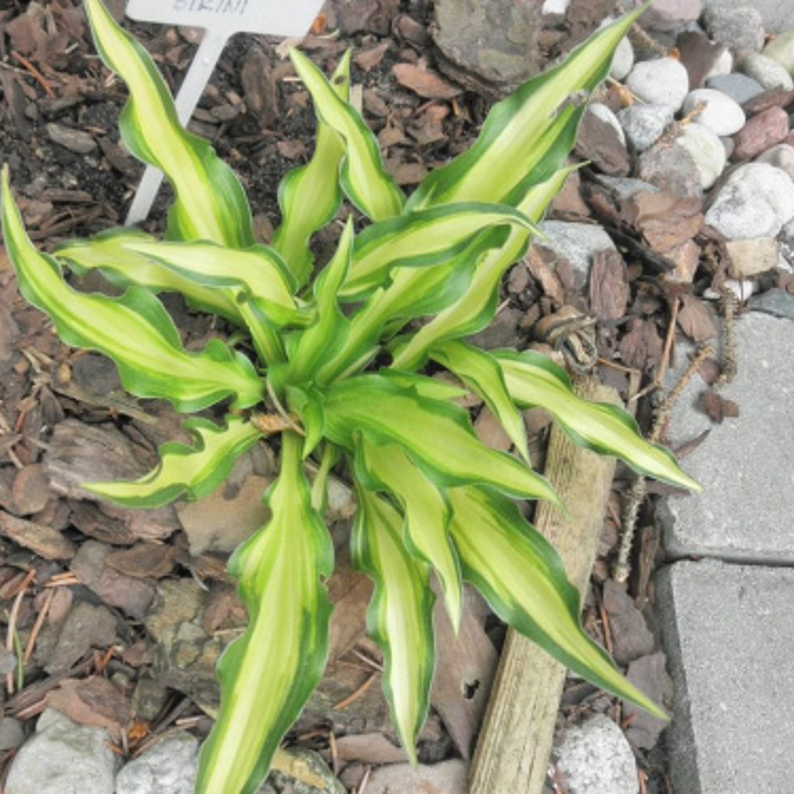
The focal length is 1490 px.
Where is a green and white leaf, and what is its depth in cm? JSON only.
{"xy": [397, 615], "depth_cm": 61.4}
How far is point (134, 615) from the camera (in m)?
0.650
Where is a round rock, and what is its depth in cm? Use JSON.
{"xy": [752, 202], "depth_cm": 84.6}
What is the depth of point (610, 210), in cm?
79.0
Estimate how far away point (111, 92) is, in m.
0.732
